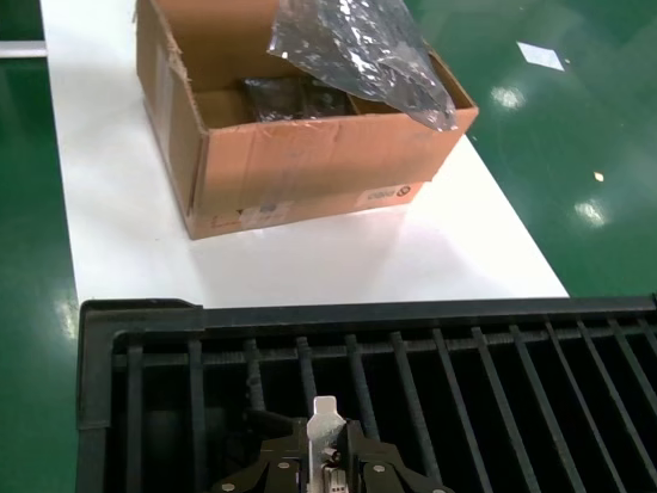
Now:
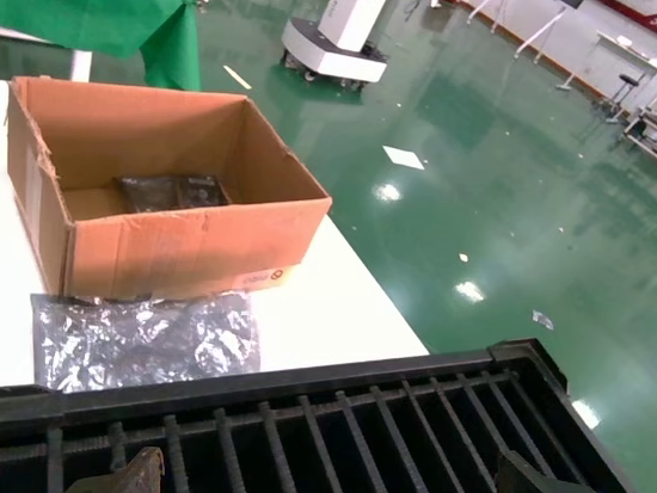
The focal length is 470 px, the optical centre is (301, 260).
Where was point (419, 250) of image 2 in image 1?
[546, 165]
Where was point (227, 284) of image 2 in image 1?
[352, 199]
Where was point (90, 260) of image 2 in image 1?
[220, 171]
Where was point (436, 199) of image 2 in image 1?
[573, 108]
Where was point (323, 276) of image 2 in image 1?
[452, 195]
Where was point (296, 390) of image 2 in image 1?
[431, 324]
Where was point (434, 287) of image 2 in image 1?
[558, 207]
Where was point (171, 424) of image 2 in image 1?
[303, 346]
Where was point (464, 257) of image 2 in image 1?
[599, 176]
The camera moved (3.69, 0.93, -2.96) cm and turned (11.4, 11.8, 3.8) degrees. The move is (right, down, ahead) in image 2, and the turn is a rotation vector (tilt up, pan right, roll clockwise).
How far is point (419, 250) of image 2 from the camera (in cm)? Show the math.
Match in image 1: (546, 165)
Lens distortion: small
Corrected for the turn = (546, 165) rotated by (-11.4, -11.8, -3.8) degrees = (426, 252)
Parallax in x = 426 - 419 = 7 px, too small to triangulate
Depth ≈ 231.3 cm
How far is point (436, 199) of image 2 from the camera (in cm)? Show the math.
Match in image 1: (573, 108)
Lens distortion: small
Corrected for the turn = (573, 108) rotated by (-11.4, -11.8, -3.8) degrees = (441, 203)
Parallax in x = 441 - 436 = 5 px, too small to triangulate
Depth ≈ 279.1 cm
